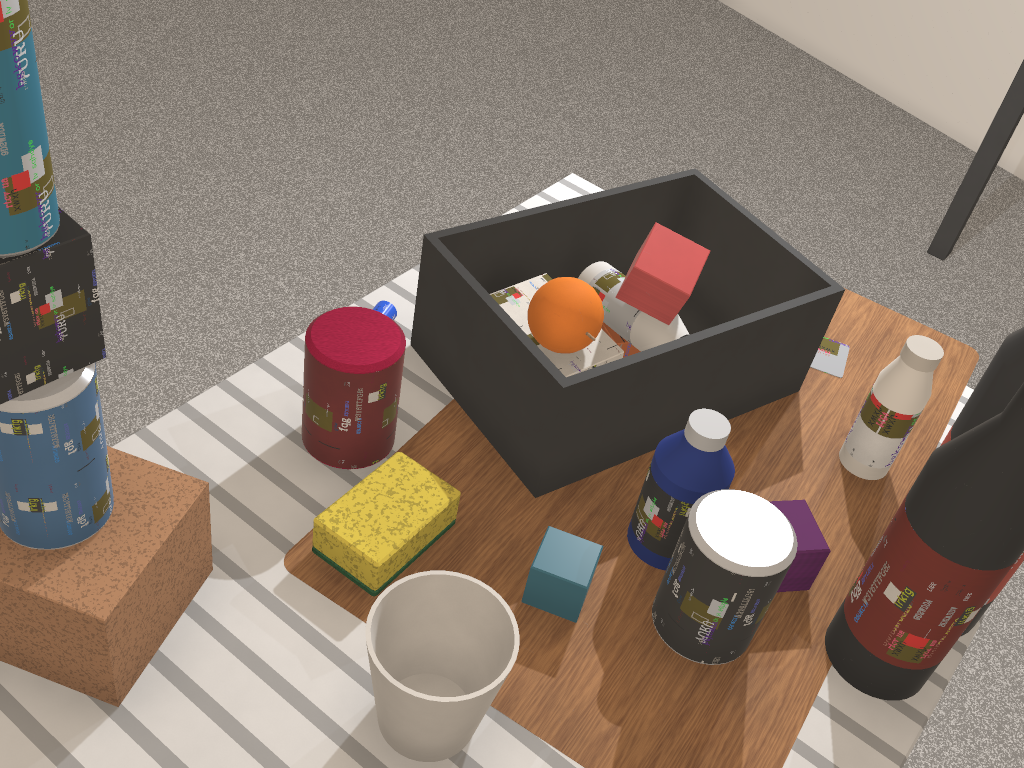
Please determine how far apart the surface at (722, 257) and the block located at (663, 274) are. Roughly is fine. It comes to 17 centimetres.
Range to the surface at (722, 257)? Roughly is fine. The surface at (722, 257) sits about 103 centimetres away.
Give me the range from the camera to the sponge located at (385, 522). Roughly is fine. Close to 77 centimetres.
